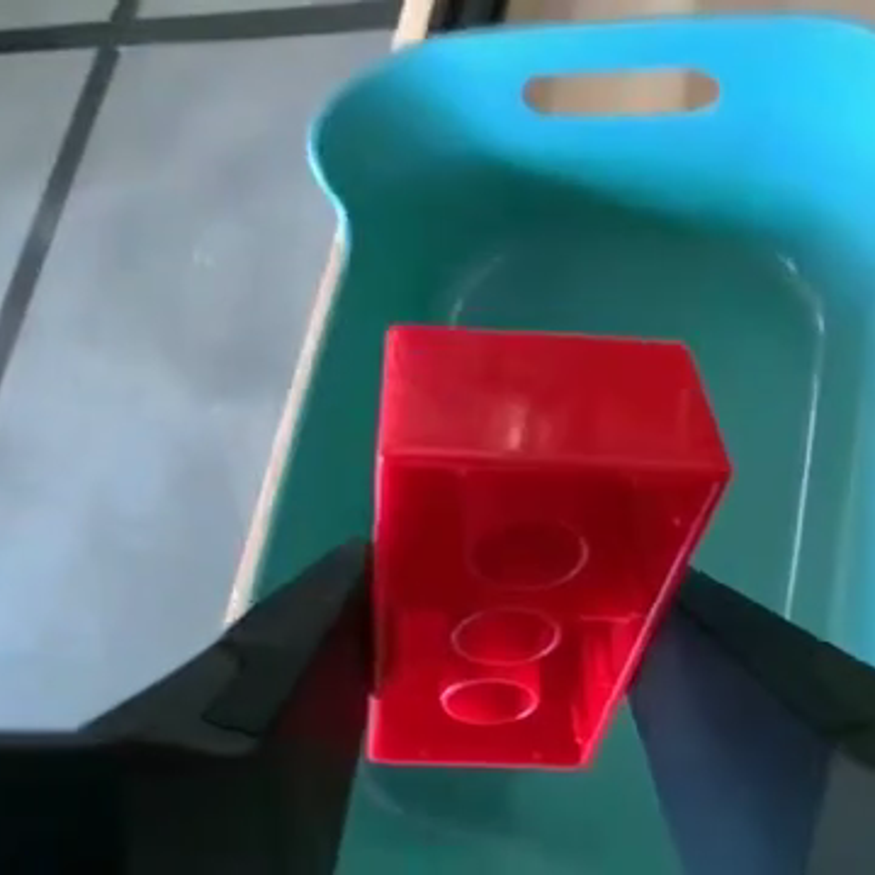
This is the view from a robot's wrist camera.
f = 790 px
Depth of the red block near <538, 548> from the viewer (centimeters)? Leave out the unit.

7.7

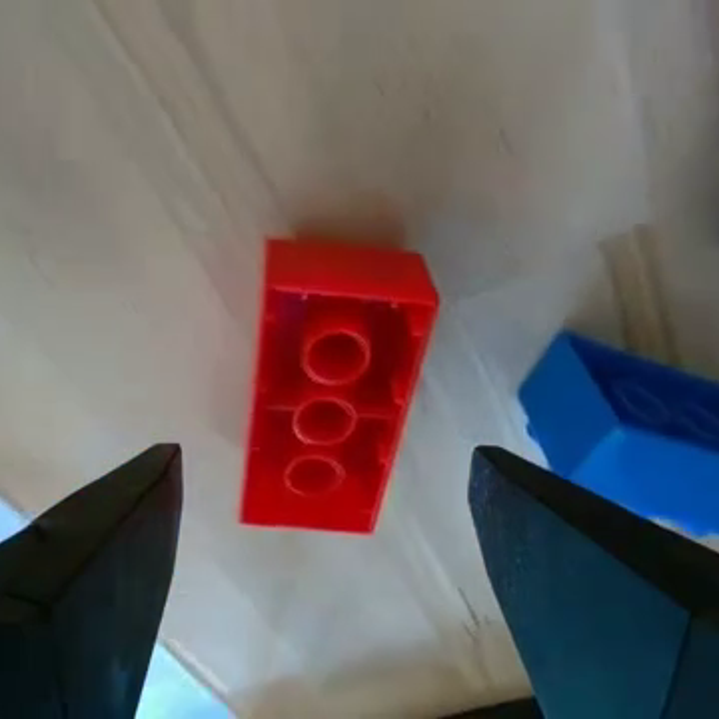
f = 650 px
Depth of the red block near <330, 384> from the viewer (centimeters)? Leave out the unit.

12.7

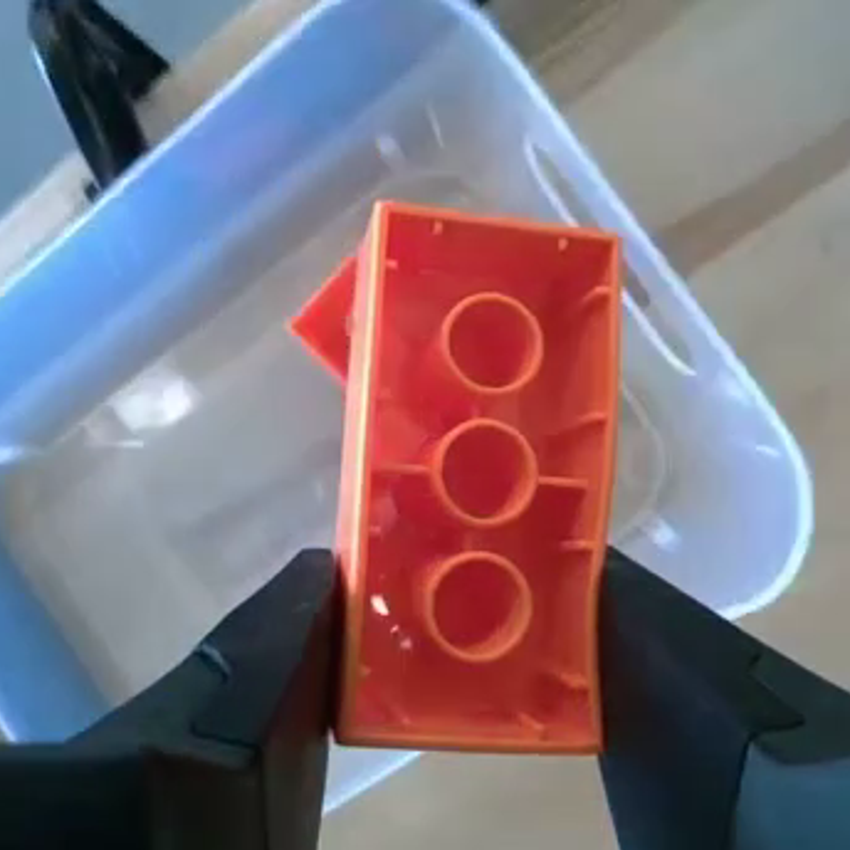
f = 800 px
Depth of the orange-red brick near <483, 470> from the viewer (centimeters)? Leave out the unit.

9.6

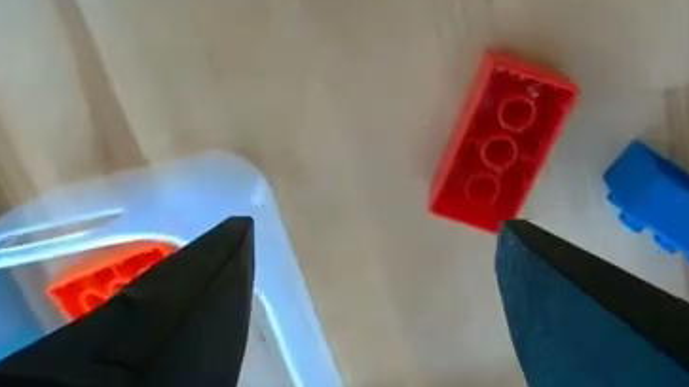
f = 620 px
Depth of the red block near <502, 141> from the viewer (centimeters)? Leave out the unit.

22.3

